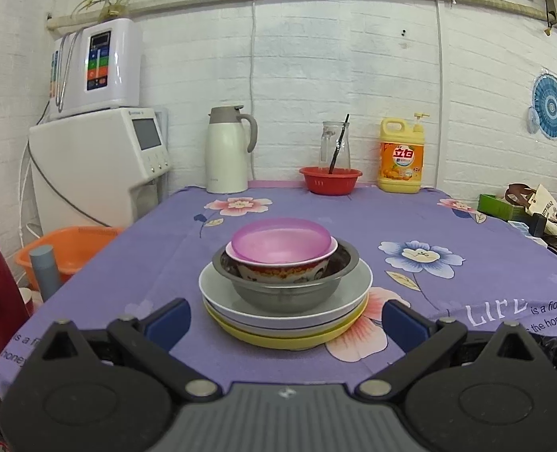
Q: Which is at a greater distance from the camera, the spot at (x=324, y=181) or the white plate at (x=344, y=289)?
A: The spot at (x=324, y=181).
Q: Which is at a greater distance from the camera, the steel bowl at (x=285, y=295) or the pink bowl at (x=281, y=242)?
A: The pink bowl.
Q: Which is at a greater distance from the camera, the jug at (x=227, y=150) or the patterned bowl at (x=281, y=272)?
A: The jug.
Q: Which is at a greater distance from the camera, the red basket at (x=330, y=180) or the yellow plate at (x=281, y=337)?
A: The red basket.
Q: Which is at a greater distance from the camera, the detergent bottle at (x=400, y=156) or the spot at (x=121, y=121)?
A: The detergent bottle at (x=400, y=156).
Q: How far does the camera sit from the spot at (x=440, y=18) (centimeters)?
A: 77.0cm.
